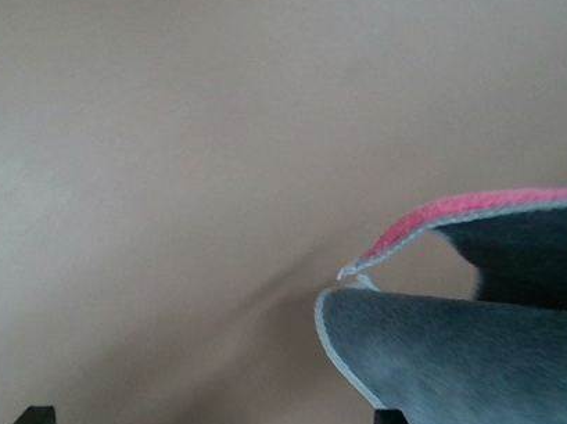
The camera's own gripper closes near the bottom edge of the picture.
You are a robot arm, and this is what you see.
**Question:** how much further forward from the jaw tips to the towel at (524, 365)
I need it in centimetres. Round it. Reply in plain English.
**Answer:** The forward offset of the towel at (524, 365) from the gripper's fingertips along the gripper's pointing direction is 11 cm.

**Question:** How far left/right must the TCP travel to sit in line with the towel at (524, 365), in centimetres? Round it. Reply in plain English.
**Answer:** Laterally, the towel at (524, 365) lies away from the gripper tips by 15 cm right.

